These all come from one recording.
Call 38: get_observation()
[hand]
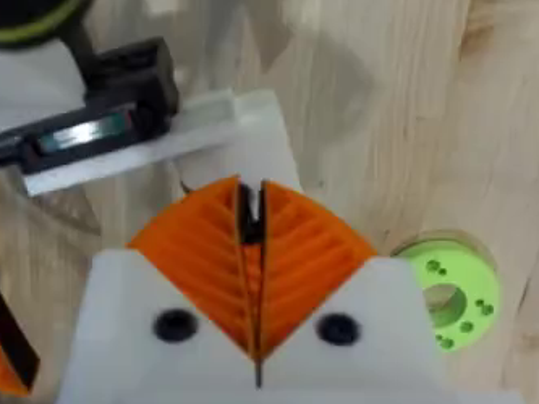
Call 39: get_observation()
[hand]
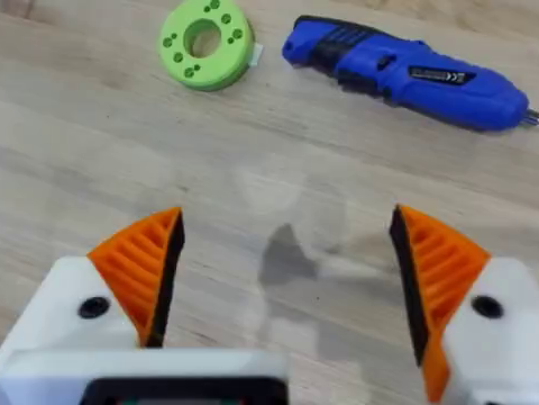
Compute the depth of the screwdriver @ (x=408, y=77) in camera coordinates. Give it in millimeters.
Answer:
325mm
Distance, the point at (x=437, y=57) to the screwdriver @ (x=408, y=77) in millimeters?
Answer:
28mm
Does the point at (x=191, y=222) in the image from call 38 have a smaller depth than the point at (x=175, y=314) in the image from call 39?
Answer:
yes
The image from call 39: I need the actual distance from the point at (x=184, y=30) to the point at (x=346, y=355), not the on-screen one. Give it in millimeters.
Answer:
333mm
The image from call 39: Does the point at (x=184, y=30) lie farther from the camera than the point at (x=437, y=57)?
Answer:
yes
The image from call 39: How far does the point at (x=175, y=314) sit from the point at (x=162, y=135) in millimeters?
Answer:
174mm
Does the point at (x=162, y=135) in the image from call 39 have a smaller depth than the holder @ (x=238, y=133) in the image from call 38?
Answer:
no
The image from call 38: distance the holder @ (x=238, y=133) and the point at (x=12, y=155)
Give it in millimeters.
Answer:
74mm
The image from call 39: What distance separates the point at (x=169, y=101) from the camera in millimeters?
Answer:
408mm
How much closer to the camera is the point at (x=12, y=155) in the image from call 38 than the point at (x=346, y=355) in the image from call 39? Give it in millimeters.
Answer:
175mm
